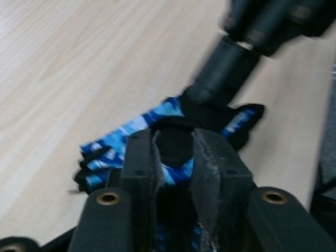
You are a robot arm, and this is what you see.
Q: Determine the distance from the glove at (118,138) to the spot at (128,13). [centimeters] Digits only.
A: 19.5
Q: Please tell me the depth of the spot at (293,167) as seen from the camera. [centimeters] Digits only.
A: 20.7
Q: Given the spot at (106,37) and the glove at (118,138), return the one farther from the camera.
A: spot at (106,37)
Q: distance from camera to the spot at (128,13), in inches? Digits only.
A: 13.3
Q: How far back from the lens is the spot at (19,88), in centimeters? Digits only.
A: 27.5
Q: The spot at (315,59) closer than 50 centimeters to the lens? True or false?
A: true
